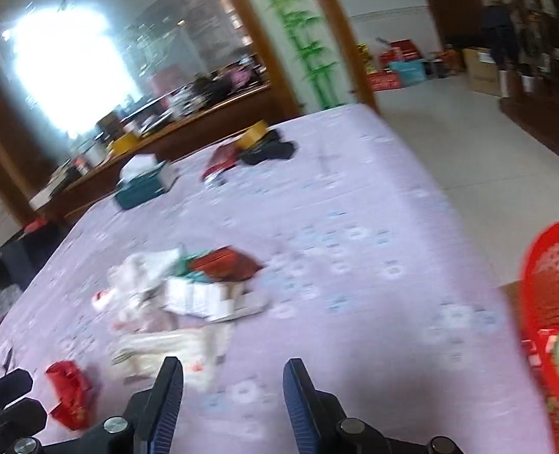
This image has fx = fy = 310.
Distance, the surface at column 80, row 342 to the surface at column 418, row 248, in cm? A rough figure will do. Around 44 centimeters
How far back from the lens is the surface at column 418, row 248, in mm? Around 279 millimeters
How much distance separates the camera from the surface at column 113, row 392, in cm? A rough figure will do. Around 26 centimeters
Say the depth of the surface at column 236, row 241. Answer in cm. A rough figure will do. Around 40 centimeters
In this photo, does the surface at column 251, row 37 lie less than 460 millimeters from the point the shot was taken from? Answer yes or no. No
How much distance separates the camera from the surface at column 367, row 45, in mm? Around 3568 millimeters
